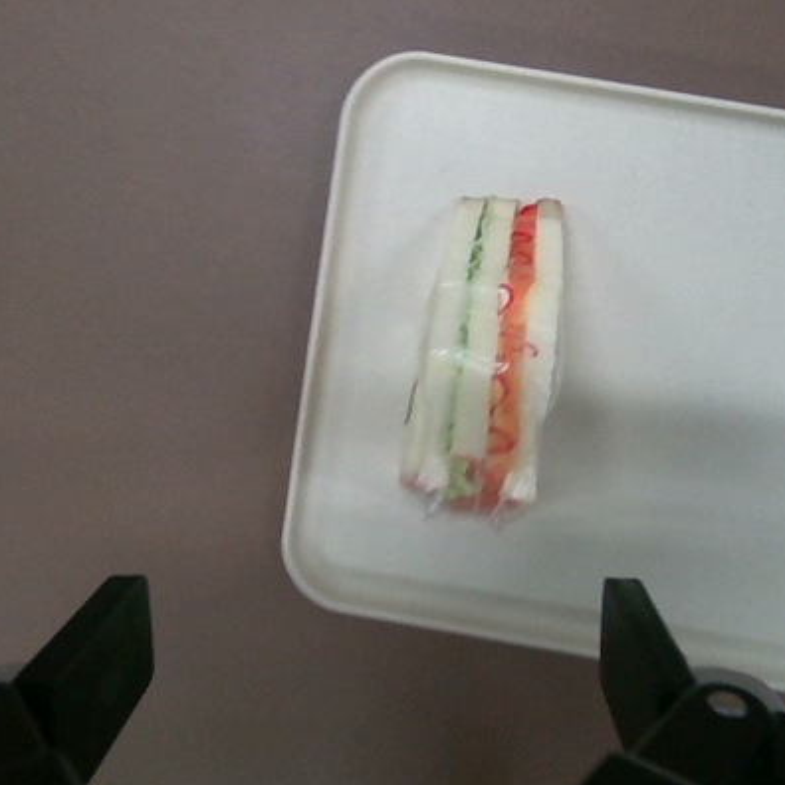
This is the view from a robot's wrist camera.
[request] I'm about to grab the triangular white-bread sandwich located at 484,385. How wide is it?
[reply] 5.1 cm.
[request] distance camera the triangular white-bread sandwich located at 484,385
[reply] 28.4 cm.
